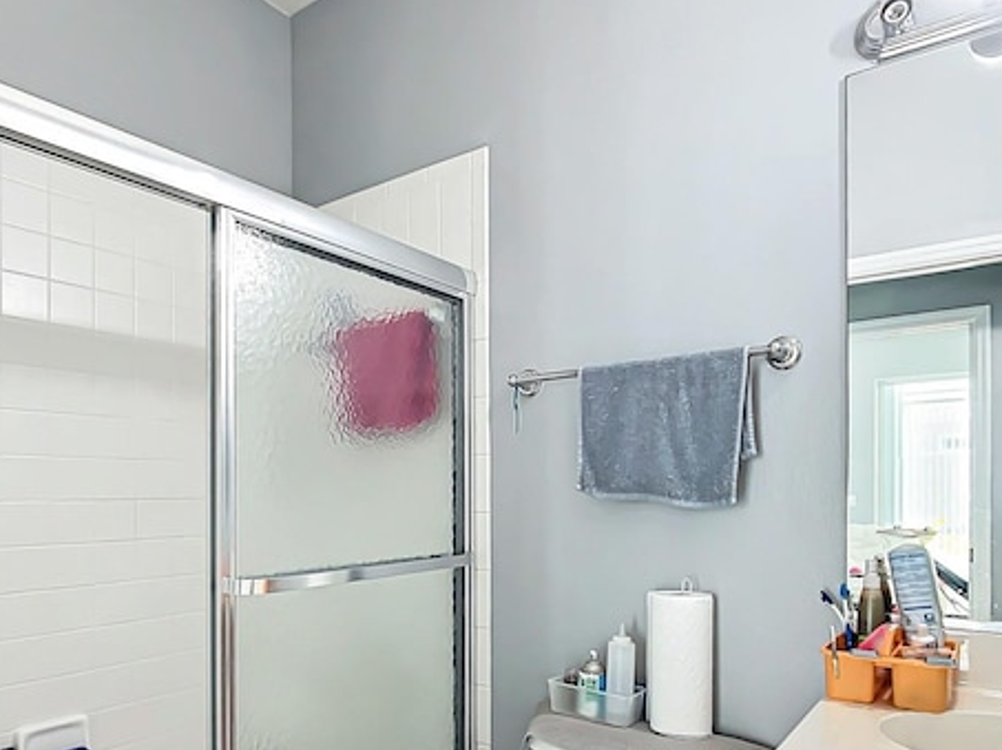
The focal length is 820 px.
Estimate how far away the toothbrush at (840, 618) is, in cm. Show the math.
Opposite edges: (823, 588), (854, 648)
True size across the view: about 11.5 cm
Apparent size = sqrt((854 - 823)^2 + (648 - 588)^2) = 68 px
Distance from the camera = focal length * true size / apparent size = 820 * 11.5 / 68 = 138.7 cm
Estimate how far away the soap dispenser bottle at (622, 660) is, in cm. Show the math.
Opposite edges: (621, 625), (621, 696)
True size across the view: about 14.3 cm
Apparent size = 696 - 625 = 71 px
Distance from the camera = focal length * true size / apparent size = 820 * 14.3 / 71 = 165.2 cm
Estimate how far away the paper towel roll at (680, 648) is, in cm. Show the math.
Opposite edges: (685, 579), (683, 737)
True size across the view: about 29.7 cm
Apparent size = sqrt((685 - 683)^2 + (737 - 579)^2) = 158 px
Distance from the camera = focal length * true size / apparent size = 820 * 29.7 / 158 = 154.1 cm
